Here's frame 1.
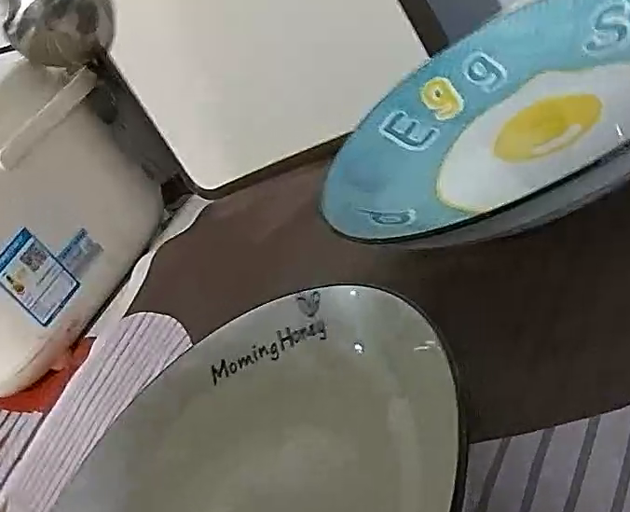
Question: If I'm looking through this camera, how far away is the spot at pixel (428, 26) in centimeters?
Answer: 37.1

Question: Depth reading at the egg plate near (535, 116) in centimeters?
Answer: 30.0

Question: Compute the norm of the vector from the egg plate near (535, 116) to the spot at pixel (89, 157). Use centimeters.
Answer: 38.1

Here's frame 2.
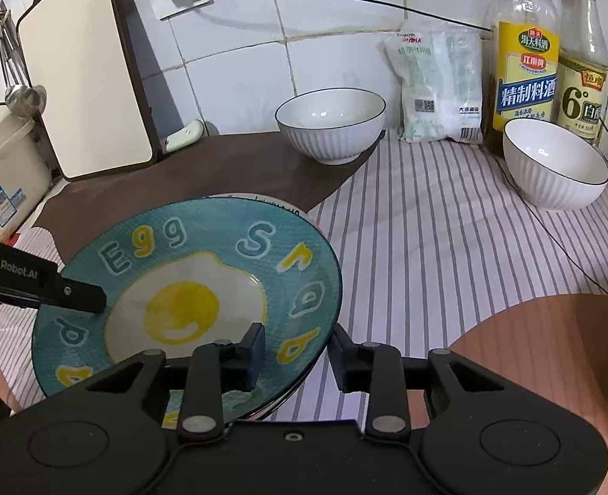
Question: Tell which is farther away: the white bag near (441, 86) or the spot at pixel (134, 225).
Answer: white bag near (441, 86)

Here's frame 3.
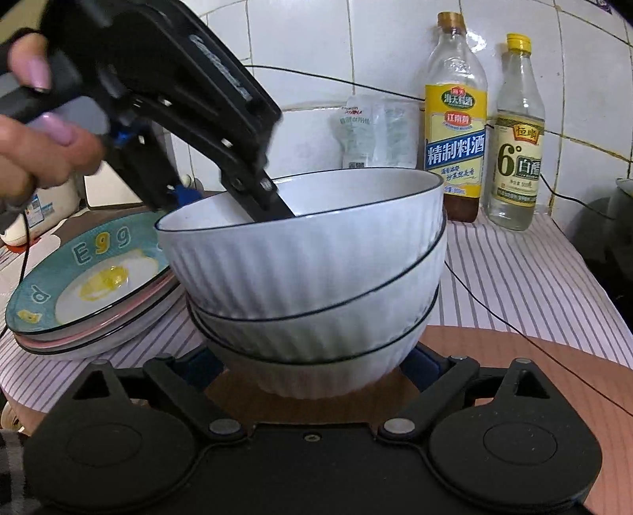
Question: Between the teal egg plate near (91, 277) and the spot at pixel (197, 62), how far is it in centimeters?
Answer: 24.1

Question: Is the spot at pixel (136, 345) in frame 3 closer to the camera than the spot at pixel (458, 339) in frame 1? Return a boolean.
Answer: True

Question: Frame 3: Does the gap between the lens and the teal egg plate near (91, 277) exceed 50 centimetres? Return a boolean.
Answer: False

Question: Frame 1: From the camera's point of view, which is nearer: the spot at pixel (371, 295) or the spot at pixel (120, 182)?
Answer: spot at pixel (371, 295)

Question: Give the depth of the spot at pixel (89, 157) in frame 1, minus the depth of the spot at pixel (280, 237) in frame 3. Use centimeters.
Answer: 48.9

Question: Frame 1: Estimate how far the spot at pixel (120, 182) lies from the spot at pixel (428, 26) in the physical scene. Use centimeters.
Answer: 31.0

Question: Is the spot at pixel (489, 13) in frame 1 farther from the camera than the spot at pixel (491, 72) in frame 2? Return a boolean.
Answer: True

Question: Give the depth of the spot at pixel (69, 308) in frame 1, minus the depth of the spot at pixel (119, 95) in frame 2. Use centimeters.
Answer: 15.3

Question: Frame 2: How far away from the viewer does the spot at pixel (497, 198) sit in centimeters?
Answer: 26.8

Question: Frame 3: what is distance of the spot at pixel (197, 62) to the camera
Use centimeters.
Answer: 7.6

